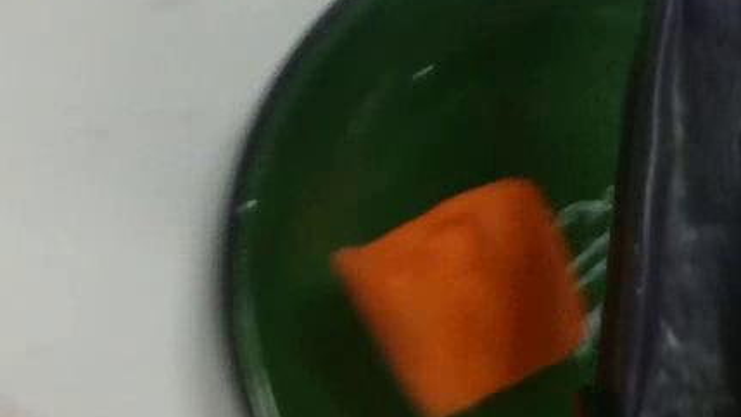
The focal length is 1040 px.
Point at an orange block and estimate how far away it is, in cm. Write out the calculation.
Position in the image: (462, 291)
Endpoints: (381, 340), (568, 246)
Apparent span = sqrt((568 - 381)^2 + (340 - 246)^2) = 209 px
True span: about 5.1 cm
Distance from the camera = focal length * true span / apparent span = 1040 * 5.1 / 209 = 25.4 cm
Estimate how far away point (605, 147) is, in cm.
31.1
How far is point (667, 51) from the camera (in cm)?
18.3
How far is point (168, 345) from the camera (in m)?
0.30
